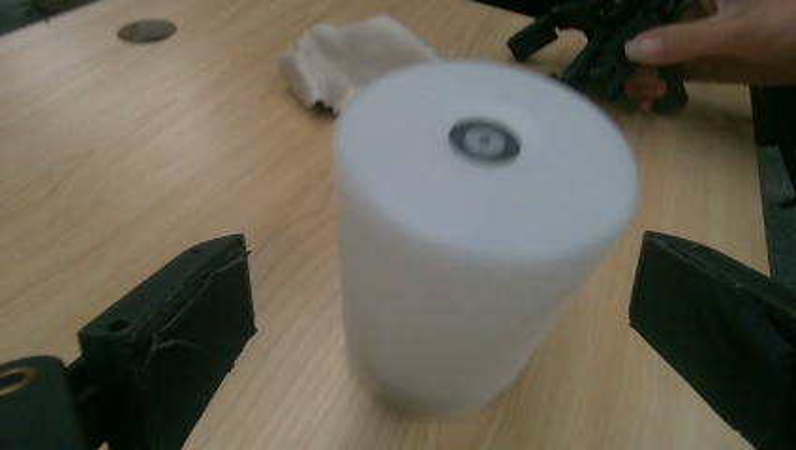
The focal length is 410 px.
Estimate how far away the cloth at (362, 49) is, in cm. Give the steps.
Actual size ≈ 9.5 cm
Endpoints: (292, 88), (404, 27)
Size in the image = sqrt((404 - 292)^2 + (88 - 27)^2) = 128 px
Depth = focal length * actual size / size in the image = 410 * 9.5 / 128 = 30.4 cm
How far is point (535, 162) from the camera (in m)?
0.11
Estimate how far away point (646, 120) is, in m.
0.33
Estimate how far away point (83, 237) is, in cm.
22.3
